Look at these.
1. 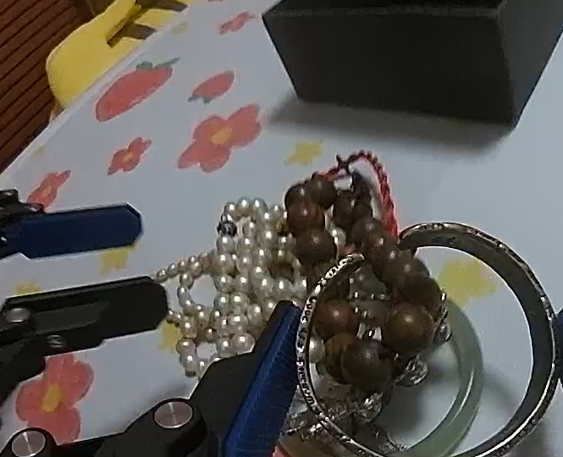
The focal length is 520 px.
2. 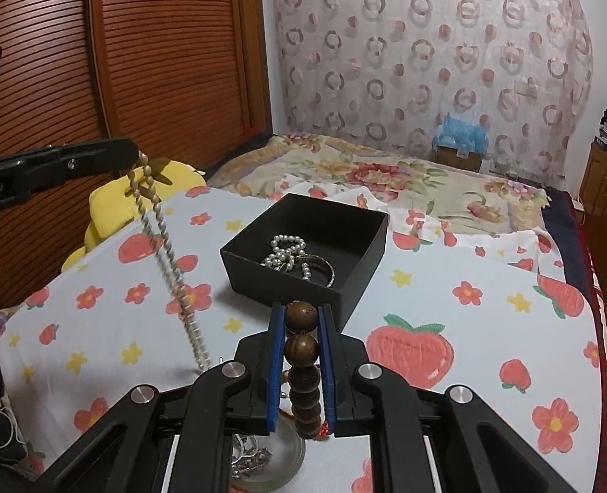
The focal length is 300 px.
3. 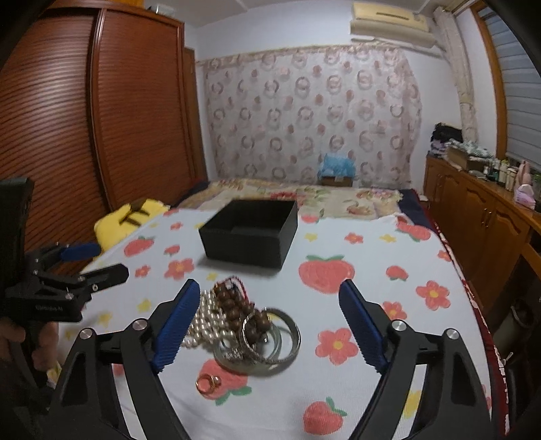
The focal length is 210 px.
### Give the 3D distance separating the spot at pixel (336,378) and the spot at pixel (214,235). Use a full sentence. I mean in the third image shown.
The spot at pixel (336,378) and the spot at pixel (214,235) are 24.3 cm apart.

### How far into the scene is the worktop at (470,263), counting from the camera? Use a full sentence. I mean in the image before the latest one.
The camera is separated from the worktop at (470,263) by 31.5 cm.

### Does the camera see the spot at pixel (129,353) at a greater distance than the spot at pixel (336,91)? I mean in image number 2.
no

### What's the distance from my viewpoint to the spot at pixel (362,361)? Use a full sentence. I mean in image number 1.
The depth of the spot at pixel (362,361) is 12.3 cm.

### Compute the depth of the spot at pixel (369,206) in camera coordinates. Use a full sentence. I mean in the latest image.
Relative to the camera, the spot at pixel (369,206) sits at a depth of 112.6 cm.

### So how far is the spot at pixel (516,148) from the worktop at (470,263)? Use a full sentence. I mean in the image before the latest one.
Measured in 3D, the distance from the spot at pixel (516,148) to the worktop at (470,263) is 184.8 cm.

